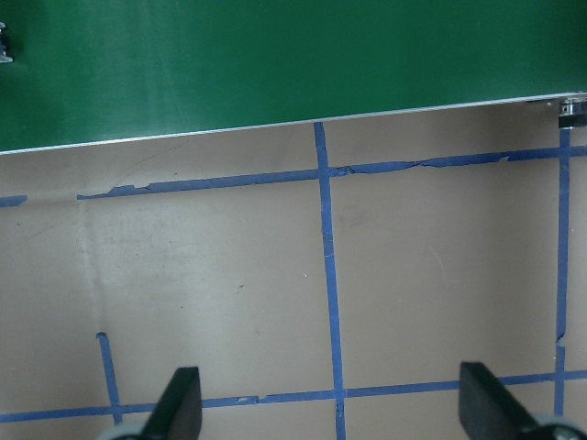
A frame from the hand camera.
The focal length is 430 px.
### Which is further off, the spot at (432,385) or the spot at (193,48)? Answer in a sentence.
Between the spot at (193,48) and the spot at (432,385), the one that lies farther from the camera is the spot at (432,385).

### Camera-to-spot at (145,225) range? Answer in a sentence.
In this image, the depth of the spot at (145,225) is roughly 43.3 centimeters.

### Find the depth of the spot at (132,138). Answer in a sentence.
Along the camera's viewing axis, the spot at (132,138) is 34.9 centimeters out.

### Camera distance of the spot at (488,247)? Answer in a sentence.
The camera is separated from the spot at (488,247) by 43.4 centimeters.

### In the actual world, the spot at (193,48) is how far from the spot at (488,247)? Answer in a sentence.
Going straight from the spot at (193,48) to the spot at (488,247) covers 33.7 centimeters.

### Is the spot at (477,110) farther from the camera than the spot at (175,99), or is it the other way around? Answer in a sentence.
Seen from the camera, of the spot at (477,110) and the spot at (175,99) the further one is the spot at (477,110).

### I need the actual distance from the spot at (132,138) to the spot at (175,99), not the on-screen one. Answer in a sentence.
The distance of the spot at (132,138) from the spot at (175,99) is about 4.8 centimeters.

